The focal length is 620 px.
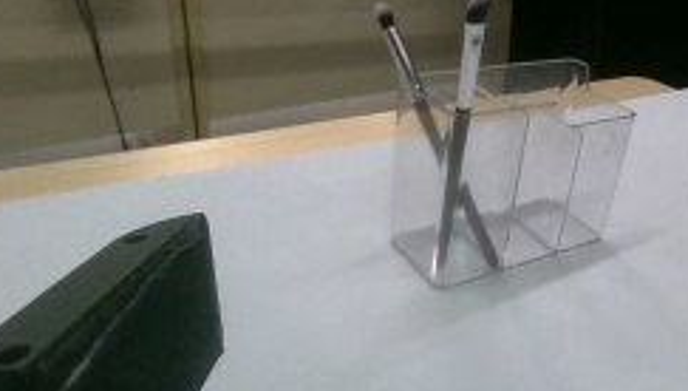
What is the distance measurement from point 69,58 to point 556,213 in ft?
4.194

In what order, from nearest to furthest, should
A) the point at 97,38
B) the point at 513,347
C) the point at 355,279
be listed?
the point at 513,347 → the point at 355,279 → the point at 97,38

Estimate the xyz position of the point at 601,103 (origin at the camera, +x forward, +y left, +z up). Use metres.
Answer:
(0.349, -0.154, 0.055)

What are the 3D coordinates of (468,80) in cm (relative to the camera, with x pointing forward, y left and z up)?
(26.9, -5.6, 5.1)

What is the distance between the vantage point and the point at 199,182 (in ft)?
1.398

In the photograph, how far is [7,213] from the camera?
39.0cm

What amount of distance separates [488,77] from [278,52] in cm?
130.6

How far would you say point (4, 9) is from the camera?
50.76 inches

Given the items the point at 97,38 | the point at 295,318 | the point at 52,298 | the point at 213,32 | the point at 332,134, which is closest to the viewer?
the point at 52,298

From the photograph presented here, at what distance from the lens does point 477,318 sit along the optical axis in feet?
1.005

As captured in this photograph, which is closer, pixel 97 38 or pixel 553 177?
pixel 553 177

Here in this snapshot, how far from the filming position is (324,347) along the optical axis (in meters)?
0.290

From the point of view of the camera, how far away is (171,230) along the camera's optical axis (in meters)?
0.088

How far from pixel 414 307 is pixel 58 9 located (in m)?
1.250

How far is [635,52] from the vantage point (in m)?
1.388

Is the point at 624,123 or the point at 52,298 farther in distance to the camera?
the point at 624,123

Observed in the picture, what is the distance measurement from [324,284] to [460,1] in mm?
1603

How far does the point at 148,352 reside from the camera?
0.076 metres

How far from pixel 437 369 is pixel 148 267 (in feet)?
0.718

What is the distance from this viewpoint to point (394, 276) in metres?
0.337

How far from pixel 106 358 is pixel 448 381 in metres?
0.224

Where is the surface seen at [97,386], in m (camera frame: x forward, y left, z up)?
(0.067, 0.025, -0.019)

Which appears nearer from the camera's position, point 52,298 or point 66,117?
point 52,298
